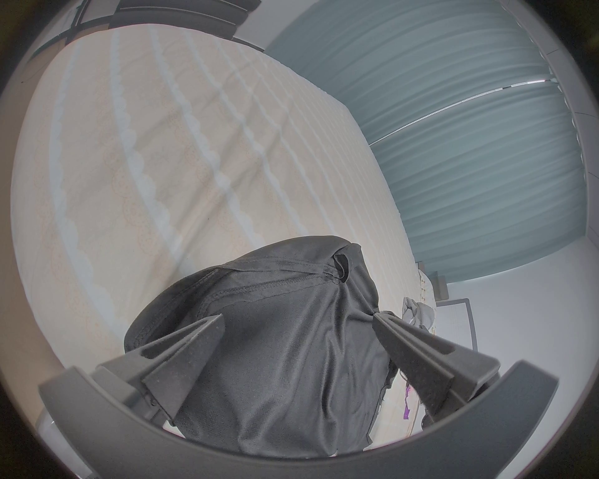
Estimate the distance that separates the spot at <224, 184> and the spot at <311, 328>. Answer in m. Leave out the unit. 0.197
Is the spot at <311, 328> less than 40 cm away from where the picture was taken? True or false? True.
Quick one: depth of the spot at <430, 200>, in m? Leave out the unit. 1.180
